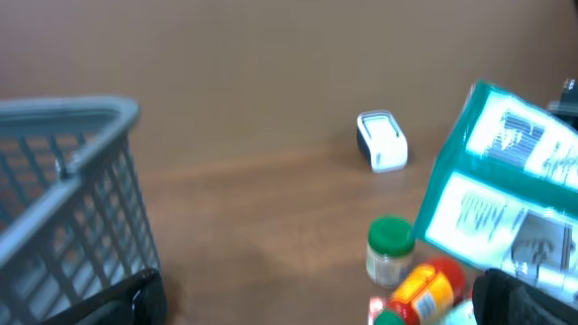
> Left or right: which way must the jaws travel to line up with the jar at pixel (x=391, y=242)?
right
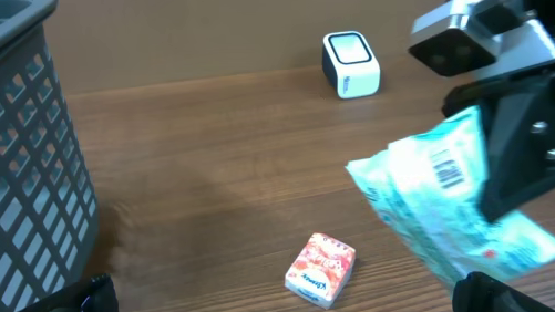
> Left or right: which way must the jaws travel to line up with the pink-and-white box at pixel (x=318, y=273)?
right
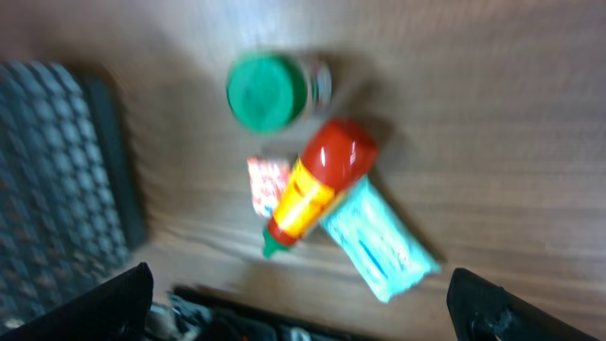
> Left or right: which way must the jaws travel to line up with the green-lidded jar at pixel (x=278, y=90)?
left
